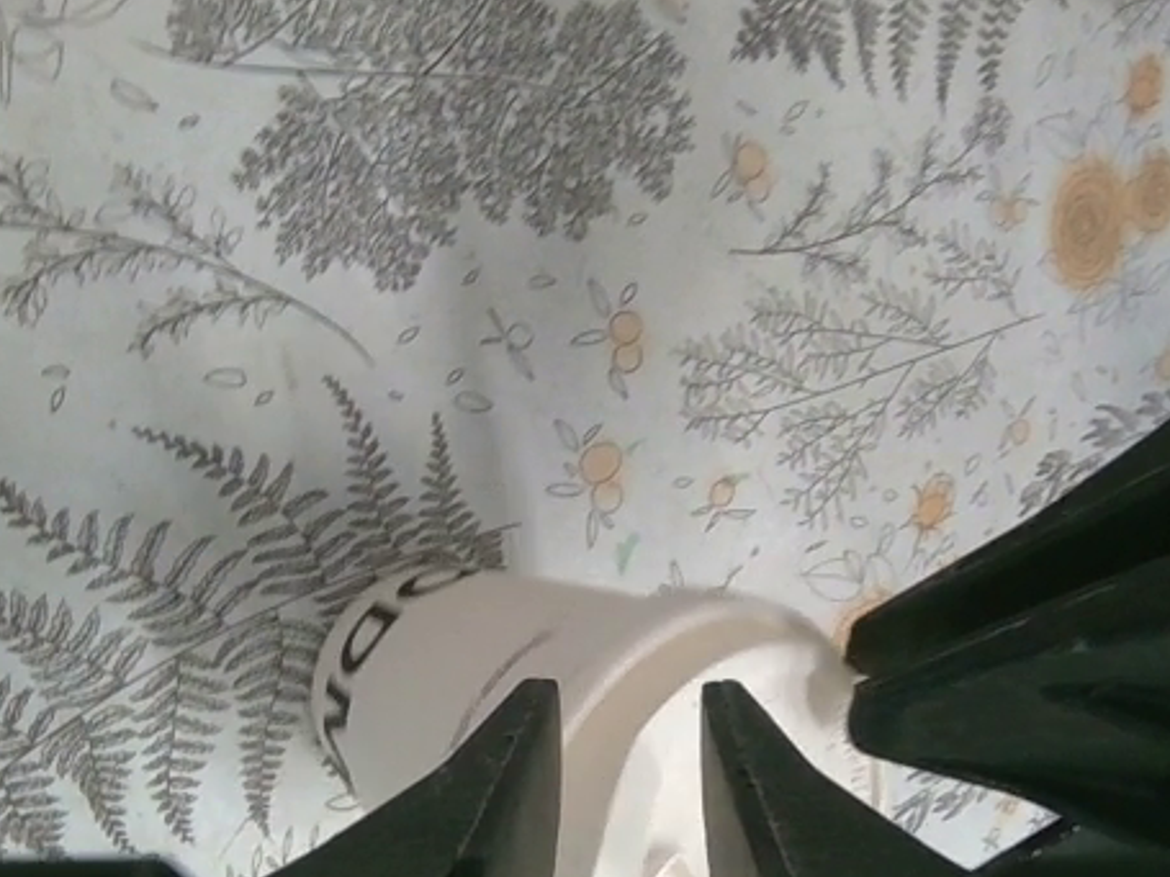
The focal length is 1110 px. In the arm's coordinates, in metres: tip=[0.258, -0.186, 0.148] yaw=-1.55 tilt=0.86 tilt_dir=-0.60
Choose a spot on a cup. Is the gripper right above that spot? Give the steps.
Cup: pixel (443, 636)
Spot straight below the gripper: (314, 523)
Error right in the picture ≈ 0.010 m
Error up in the picture ≈ -0.016 m
Picture right, in the arm's axes = (cos(yaw), sin(yaw)) = (cos(-1.55), sin(-1.55)) = (0.021, -1.000)
Picture up, in the arm's axes = (-sin(yaw), cos(yaw)) = (1.000, 0.021)
Move = error right · picture right + error up · picture up = 0.010 · (0.021, -1.000) + (-0.016) · (1.000, 0.021) = (-0.016, -0.010) m
Goal = tip + move = (0.258, -0.186) + (-0.016, -0.010) = (0.242, -0.196) m
Distance to move = √((-0.016)² + (-0.010)²) = 0.019 m
Lined up (within 0.02 m)? 0.019 < 0.02, so yes
